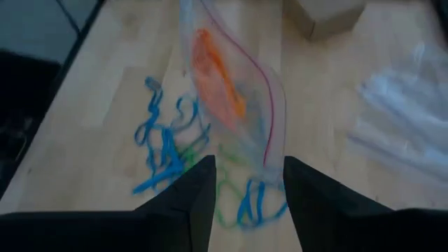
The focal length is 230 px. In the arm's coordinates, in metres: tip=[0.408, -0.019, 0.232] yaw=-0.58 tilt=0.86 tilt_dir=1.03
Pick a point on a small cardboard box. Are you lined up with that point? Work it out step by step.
Small cardboard box: pixel (324, 17)
Where the gripper would land if lowered vertically: (242, 221)
Gap right in the picture ≈ 0.154 m
Gap up in the picture ≈ 0.322 m
Picture right, in the arm's axes = (cos(yaw), sin(yaw)) = (cos(-0.58), sin(-0.58)) = (0.836, -0.548)
Picture up, in the arm's axes = (-sin(yaw), cos(yaw)) = (0.548, 0.836)
Move = gap right × picture right + gap up × picture up = 0.154 × (0.836, -0.548) + 0.322 × (0.548, 0.836) = (0.305, 0.185) m
New position = tip + move = (0.408, -0.019) + (0.305, 0.185) = (0.713, 0.166) m
Distance to move = √(0.305² + 0.185²) = 0.357 m
Lined up (within 0.02 m)? 0.357 ≥ 0.02, so no
